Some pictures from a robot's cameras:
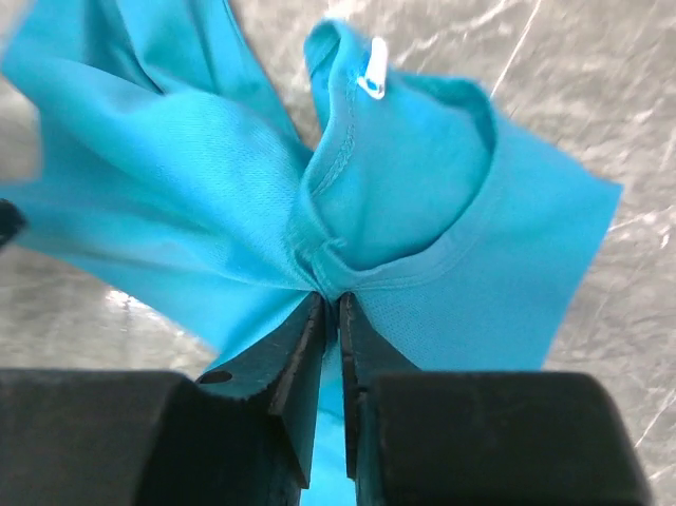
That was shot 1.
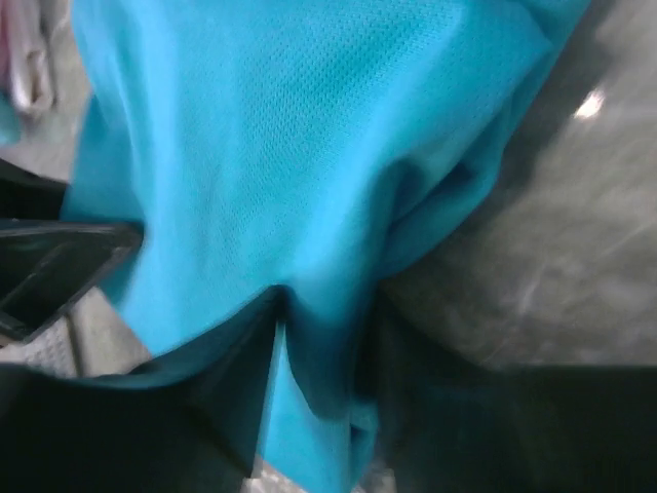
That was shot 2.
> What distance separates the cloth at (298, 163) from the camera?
About 12.1 cm.
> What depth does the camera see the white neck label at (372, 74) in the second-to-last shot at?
Its depth is about 18.5 cm.
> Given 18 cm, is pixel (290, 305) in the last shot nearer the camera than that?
yep
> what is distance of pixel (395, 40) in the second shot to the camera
That's 9.1 cm.
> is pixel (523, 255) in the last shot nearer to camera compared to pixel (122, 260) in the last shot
yep
